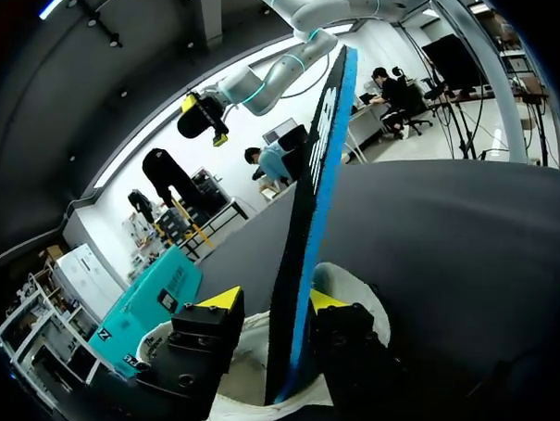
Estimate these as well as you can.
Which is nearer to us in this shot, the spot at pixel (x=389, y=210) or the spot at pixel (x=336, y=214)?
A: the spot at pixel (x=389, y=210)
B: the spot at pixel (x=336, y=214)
A: the spot at pixel (x=389, y=210)
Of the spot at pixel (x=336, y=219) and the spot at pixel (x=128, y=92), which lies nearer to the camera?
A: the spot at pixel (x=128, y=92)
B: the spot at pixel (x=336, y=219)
B: the spot at pixel (x=336, y=219)
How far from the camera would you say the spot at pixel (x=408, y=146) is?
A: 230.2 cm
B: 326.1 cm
A: 230.2 cm
